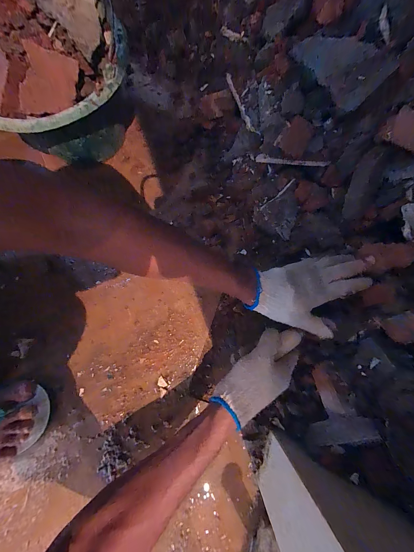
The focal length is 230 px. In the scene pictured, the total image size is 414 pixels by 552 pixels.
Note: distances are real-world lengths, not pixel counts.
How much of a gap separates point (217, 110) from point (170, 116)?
12.5 cm

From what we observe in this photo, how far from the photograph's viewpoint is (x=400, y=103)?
313 millimetres

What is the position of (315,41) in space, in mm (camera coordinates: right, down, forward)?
(145, -314, 313)

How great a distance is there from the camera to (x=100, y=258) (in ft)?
0.84

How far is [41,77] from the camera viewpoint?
328 millimetres

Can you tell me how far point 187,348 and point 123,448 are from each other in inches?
7.86

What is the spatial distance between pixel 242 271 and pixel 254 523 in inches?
16.88

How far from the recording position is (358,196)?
1.240 ft

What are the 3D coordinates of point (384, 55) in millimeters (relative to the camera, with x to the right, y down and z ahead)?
(228, -282, 300)

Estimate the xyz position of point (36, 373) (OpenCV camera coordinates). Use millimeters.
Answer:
(-320, 184, 440)

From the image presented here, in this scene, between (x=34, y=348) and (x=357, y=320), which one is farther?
(x=34, y=348)

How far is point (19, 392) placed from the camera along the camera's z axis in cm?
41.2

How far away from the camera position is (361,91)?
0.32m

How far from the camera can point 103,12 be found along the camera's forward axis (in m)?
0.35

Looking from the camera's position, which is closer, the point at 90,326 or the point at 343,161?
the point at 343,161

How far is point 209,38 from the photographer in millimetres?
478

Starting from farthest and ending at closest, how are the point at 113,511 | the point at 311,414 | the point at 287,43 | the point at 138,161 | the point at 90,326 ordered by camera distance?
the point at 138,161 → the point at 90,326 → the point at 311,414 → the point at 287,43 → the point at 113,511

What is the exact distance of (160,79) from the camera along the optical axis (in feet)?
1.76

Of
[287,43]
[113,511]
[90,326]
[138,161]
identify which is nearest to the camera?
[113,511]

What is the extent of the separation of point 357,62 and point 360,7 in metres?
0.06

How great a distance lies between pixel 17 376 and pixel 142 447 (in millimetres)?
264

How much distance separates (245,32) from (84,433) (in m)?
0.70

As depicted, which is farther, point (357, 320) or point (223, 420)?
point (357, 320)
